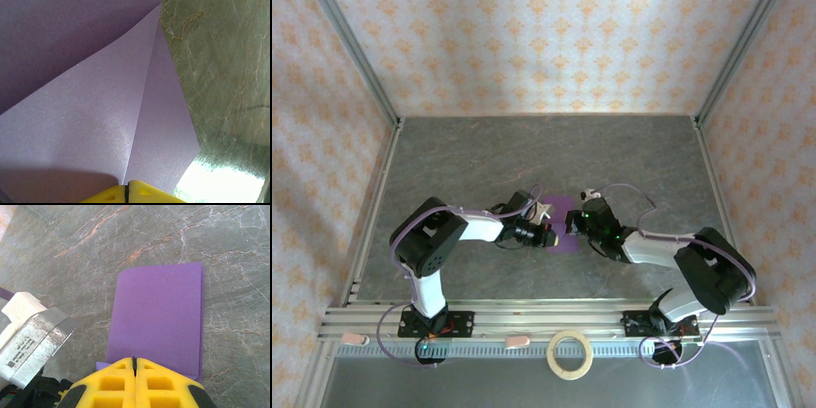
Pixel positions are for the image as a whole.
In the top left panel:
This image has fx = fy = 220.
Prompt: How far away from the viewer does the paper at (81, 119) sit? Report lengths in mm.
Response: 74 millimeters

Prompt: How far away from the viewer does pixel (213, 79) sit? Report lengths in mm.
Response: 153 millimeters

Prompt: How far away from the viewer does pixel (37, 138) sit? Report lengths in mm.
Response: 62 millimeters

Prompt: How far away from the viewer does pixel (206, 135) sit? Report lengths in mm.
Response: 149 millimeters

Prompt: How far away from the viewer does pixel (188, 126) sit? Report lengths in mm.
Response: 131 millimeters

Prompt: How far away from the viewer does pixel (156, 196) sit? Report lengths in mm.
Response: 75 millimeters

